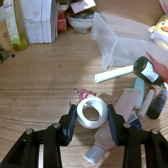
As the crow flies, the bowl at x=80, y=21 to the pale green tube at x=114, y=74 is 0.19 m.
The photo places the pale green tube at x=114, y=74 at a depth of 0.18 m.
The extra depth of the bowl at x=80, y=21 over the white tape roll at x=91, y=114 is 0.10 m.
As for the surface at x=122, y=26 and the pink tube at x=126, y=101, the farther away is the surface at x=122, y=26.
Relative to the camera, the dark bottle at x=146, y=71 sits at a depth of 0.15 m.
